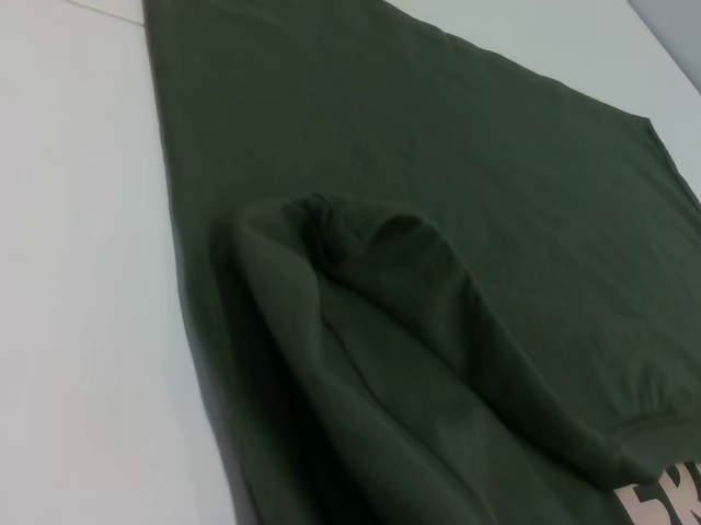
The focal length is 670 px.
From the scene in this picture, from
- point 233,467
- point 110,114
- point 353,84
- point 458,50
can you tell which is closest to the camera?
point 233,467

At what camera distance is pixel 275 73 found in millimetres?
342

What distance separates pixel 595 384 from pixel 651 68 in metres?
0.655

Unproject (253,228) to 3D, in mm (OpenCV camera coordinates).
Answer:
(-34, -15, 251)

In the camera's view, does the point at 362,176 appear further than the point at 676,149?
No

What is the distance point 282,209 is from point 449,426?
106 mm

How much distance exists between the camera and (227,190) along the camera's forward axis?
26.6cm

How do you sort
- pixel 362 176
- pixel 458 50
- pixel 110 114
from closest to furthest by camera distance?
pixel 110 114
pixel 362 176
pixel 458 50

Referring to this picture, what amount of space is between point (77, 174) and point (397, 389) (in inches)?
5.36

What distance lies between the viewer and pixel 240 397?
0.209 meters

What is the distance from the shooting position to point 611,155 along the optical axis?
1.828 feet

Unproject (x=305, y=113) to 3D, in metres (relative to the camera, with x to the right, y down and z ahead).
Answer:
(-0.019, -0.077, 0.335)

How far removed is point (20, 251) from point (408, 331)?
14.3cm

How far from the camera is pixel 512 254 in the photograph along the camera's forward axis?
0.367m

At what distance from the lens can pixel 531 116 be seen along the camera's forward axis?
1.676 feet

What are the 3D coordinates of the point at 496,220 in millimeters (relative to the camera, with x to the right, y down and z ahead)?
(87, -27, 381)

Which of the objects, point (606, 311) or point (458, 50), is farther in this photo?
point (458, 50)

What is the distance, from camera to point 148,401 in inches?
7.70

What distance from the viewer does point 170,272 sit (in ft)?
0.748

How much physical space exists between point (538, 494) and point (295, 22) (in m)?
0.282

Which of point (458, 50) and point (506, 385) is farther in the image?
point (458, 50)

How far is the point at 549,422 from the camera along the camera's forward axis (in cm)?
27.2

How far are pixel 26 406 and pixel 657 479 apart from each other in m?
0.271
